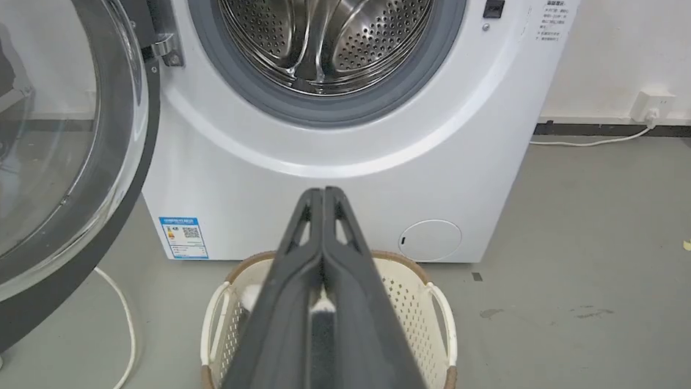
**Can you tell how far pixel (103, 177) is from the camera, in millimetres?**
332 millimetres

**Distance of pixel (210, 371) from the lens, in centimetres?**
41.5 centimetres

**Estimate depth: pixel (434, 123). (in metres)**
0.526 metres

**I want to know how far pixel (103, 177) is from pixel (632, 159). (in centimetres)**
130.6 centimetres

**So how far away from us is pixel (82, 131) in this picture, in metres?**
0.345 metres

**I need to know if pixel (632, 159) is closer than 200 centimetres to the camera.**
yes

